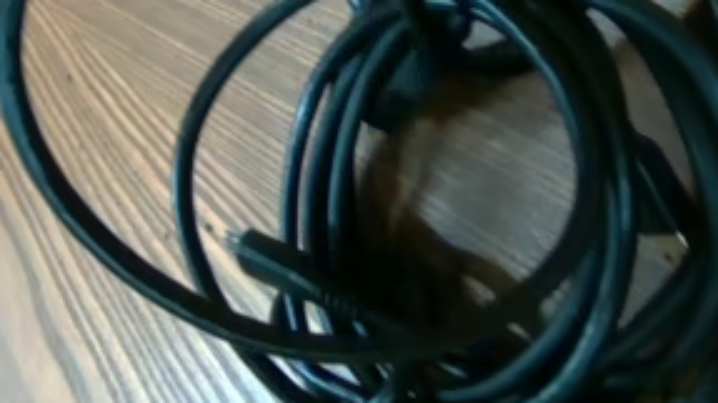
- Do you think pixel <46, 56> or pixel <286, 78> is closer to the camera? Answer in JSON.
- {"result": "pixel <286, 78>"}
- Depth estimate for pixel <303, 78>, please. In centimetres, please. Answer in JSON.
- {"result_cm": 26.9}
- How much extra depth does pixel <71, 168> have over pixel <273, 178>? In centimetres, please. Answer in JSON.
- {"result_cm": 10.3}
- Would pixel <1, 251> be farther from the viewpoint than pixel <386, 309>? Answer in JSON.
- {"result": true}
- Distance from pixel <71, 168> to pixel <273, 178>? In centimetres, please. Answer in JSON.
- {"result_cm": 14.9}
